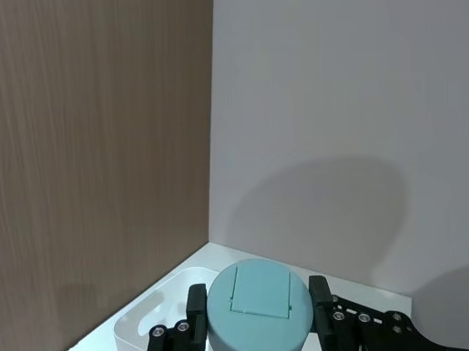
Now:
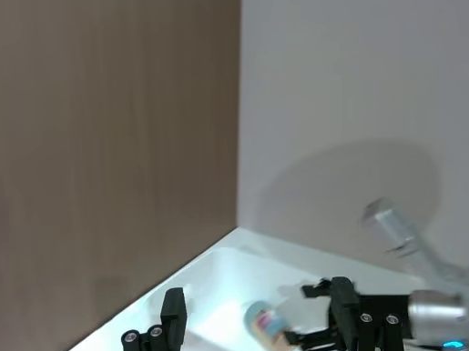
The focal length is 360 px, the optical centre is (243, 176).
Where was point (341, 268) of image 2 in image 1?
hidden
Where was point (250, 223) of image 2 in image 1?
[221, 237]
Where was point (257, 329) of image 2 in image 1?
hidden
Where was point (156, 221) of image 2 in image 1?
[125, 238]
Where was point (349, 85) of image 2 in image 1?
[319, 101]
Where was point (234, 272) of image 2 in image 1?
hidden
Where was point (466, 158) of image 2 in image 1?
[430, 175]
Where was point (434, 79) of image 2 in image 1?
[400, 98]
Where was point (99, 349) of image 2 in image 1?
out of view
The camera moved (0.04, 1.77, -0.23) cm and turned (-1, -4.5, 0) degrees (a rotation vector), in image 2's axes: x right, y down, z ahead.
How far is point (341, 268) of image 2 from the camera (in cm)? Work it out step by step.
Match in image 1: hidden, so can't triangulate
Depth ≈ 77.1 cm
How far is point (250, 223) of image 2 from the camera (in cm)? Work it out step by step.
Match in image 1: (221, 237)
Lens distortion: small
Without the rotation = (221, 237) rotated by (1, 4.5, 0) degrees = (249, 230)
Disparity in y = 230 - 223 = 7 px, too small to triangulate
Depth ≈ 91.5 cm
